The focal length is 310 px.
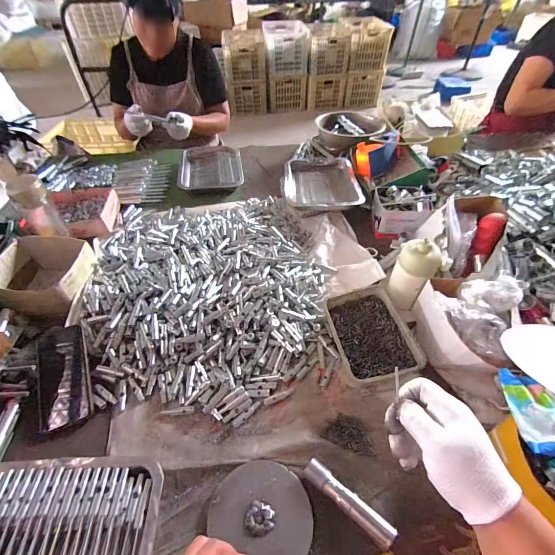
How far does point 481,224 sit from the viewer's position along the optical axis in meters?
0.580

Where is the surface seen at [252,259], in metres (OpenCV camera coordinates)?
(-0.053, -0.038, 0.647)

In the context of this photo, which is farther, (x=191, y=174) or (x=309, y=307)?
(x=191, y=174)

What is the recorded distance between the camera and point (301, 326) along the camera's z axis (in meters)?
0.567

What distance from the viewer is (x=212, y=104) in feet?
4.287

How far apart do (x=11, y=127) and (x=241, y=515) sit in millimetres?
1346

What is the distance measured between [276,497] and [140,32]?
52.36 inches

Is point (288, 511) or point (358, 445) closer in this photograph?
point (288, 511)

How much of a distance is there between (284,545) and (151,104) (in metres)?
1.372

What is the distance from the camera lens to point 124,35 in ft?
3.825

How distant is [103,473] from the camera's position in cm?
40.2

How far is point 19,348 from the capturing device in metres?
0.538

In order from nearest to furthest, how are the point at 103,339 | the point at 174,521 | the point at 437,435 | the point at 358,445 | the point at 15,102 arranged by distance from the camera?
the point at 437,435, the point at 174,521, the point at 358,445, the point at 103,339, the point at 15,102

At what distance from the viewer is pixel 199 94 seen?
1246mm

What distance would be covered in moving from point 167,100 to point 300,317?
1.075 meters

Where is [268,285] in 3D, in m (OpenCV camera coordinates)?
(-0.017, 0.014, 0.592)

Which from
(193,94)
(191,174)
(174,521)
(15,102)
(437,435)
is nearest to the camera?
(437,435)

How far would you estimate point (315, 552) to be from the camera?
36.4 cm

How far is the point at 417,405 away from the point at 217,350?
333 millimetres

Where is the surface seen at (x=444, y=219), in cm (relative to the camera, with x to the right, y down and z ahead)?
(31.6, -11.1, 58.7)

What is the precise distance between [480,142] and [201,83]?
110.0 centimetres

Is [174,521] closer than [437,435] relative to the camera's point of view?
No

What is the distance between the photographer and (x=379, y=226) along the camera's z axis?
753mm
